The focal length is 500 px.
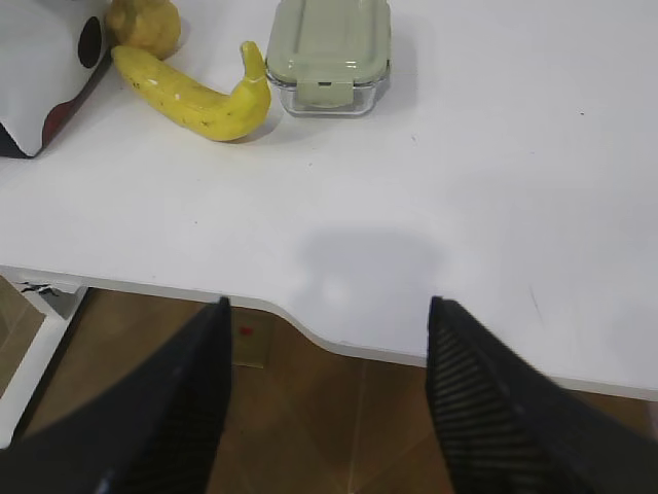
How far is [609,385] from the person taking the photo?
0.31m

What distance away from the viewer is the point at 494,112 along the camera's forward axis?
44.9cm

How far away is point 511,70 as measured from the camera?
48.1 cm

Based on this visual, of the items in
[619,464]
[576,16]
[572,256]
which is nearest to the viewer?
[619,464]

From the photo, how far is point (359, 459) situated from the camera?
1009 mm

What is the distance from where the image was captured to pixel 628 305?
1.104 feet

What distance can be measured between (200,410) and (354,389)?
104.2cm

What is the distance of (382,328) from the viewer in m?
0.33

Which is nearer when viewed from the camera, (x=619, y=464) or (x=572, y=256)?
(x=619, y=464)

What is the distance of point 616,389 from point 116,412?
1.053 feet

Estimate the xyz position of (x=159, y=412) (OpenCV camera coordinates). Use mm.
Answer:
(-25, 27, 75)

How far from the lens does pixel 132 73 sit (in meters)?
0.46

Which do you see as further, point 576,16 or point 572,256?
point 576,16

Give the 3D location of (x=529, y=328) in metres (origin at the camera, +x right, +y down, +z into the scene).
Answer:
(0.129, 0.065, 0.329)

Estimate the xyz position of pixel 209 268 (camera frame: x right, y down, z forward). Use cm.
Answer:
(-8.8, 2.9, 36.6)

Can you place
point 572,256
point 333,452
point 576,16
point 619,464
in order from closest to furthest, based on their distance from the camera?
1. point 619,464
2. point 572,256
3. point 576,16
4. point 333,452

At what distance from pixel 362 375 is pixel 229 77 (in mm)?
790

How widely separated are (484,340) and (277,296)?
26.3 cm

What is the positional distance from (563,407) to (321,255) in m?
0.30

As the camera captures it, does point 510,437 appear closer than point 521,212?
Yes

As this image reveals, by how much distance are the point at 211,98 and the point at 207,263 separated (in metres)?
0.15

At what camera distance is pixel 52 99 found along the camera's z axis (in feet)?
1.39

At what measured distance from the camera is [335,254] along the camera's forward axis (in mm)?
368
